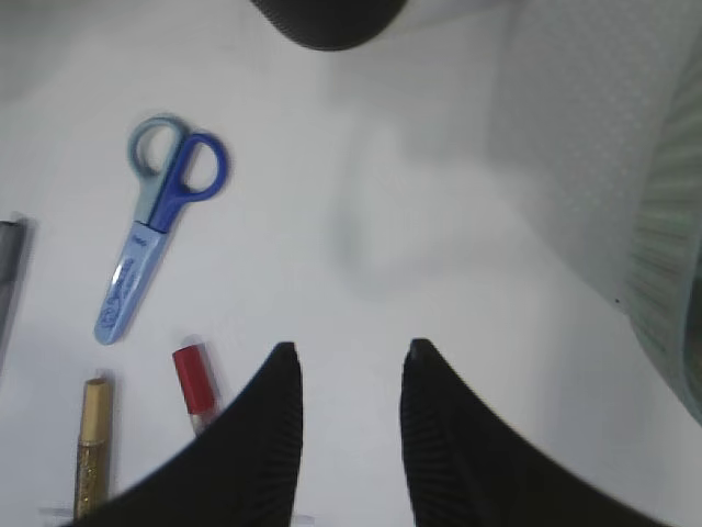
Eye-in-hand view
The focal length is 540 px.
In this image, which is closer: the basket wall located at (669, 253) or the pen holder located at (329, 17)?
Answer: the basket wall
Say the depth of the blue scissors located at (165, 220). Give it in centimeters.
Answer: about 28 cm
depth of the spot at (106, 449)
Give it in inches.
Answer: about 12 in
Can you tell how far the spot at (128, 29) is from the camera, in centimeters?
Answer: about 28 cm
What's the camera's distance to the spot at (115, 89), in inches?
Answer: about 11 in
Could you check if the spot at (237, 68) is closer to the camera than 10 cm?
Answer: no
